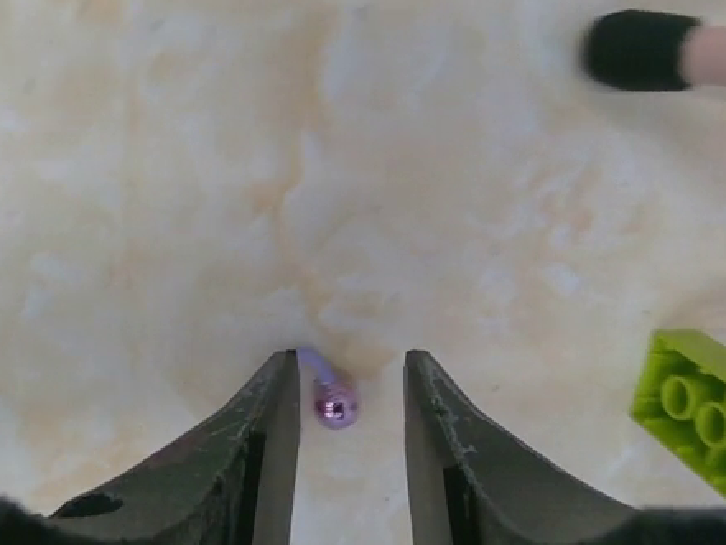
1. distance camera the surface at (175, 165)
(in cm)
16.9
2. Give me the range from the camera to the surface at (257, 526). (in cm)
8.8
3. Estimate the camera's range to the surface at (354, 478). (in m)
0.215
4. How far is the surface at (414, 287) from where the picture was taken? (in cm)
19.8
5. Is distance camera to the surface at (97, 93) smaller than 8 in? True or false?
True.
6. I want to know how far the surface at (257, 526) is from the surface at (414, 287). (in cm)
11.7
